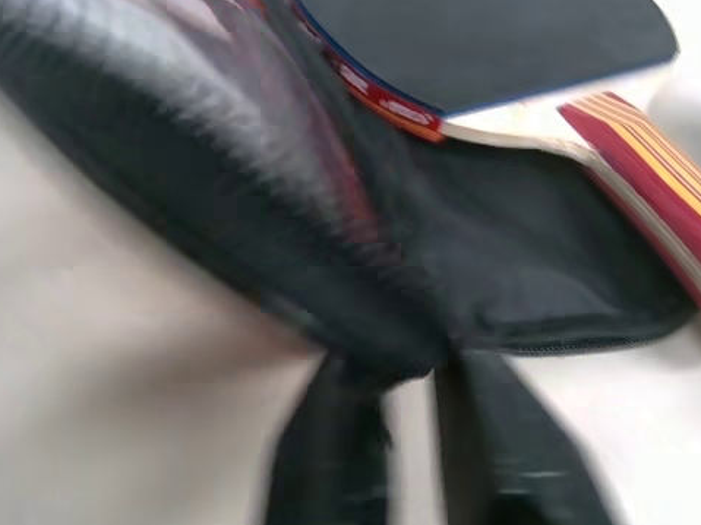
1. What depth does the camera see pixel (663, 282) at, in centimeters? No need to be exact.
17cm
2. Say the depth of pixel (473, 66). Give it in centimeters. No need to be exact.
19cm
3. what is distance of pixel (646, 22) to the camera
Give it in centimeters. No need to be exact.
21cm
4. closer to camera: pixel (520, 465) or pixel (613, 370)?
Pixel (520, 465)
